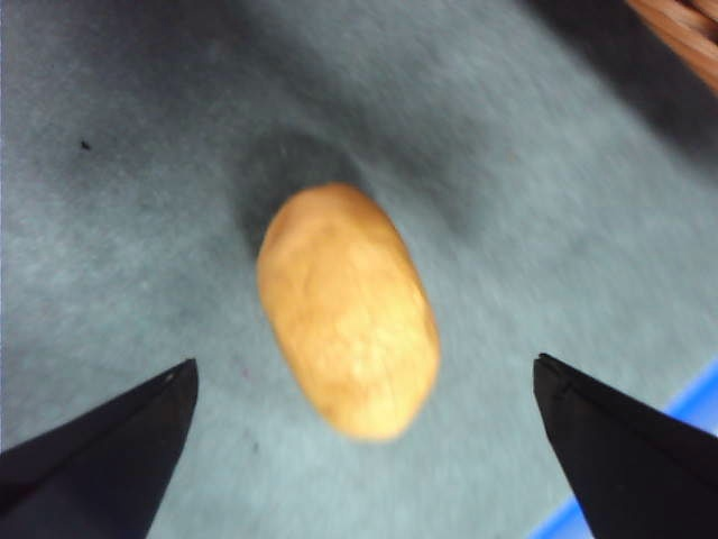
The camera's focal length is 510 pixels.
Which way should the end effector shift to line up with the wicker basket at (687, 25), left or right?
right
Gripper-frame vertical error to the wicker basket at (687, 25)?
3.5 inches up
